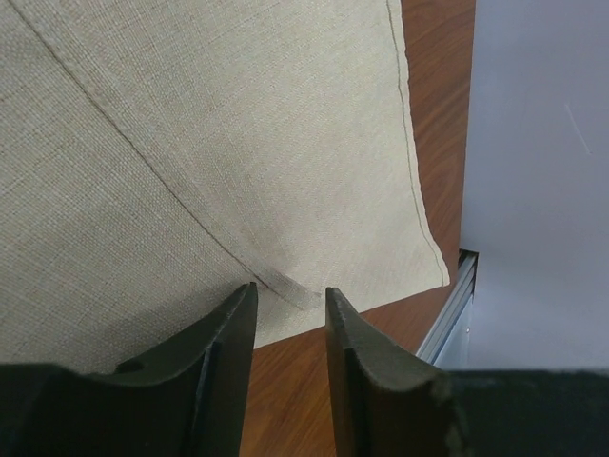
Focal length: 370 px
The estimated depth of point (453, 266) from the camera is 464 mm.
The estimated depth of point (363, 108) from the camera is 213 mm.
The estimated depth of point (245, 364) from the camera is 123 mm.
The estimated depth of point (50, 227) from the camera is 101 mm.
The estimated depth of point (381, 281) from the camera is 280 mm.
